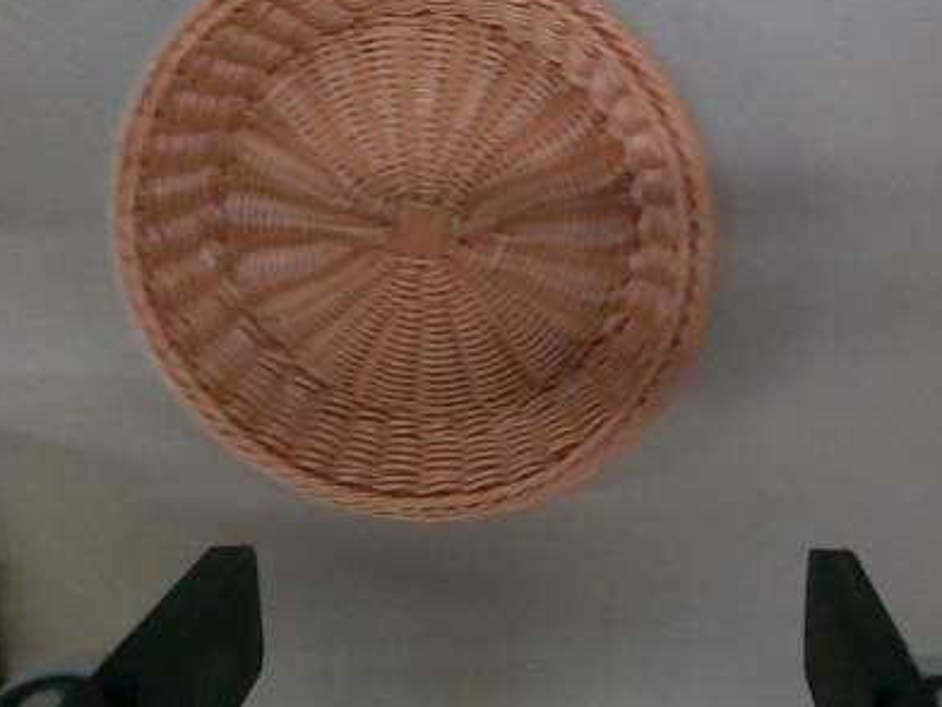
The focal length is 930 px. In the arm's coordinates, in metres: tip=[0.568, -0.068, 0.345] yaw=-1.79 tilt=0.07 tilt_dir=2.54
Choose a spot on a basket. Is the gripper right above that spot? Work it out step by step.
Basket: pixel (412, 227)
Going straight down, the gripper lands at: (598, 219)
Error right in the image ≈ -0.098 m
Error up in the image ≈ -0.002 m
Image right, in the arm's axes = (cos(yaw), sin(yaw)) = (cos(-1.79), sin(-1.79)) = (-0.217, -0.976)
Image up, in the arm's axes = (-sin(yaw), cos(yaw)) = (0.976, -0.217)
Move = error right × image right + error up × image up = -0.098 × (-0.217, -0.976) + (-0.002) × (0.976, -0.217) = (0.019, 0.096) m
Goal = tip + move = (0.568, -0.068) + (0.019, 0.096) = (0.587, 0.028) m
Distance to move = √(0.019² + 0.096²) = 0.098 m
Lined up (within 0.02 m)? 0.098 ≥ 0.02, so no
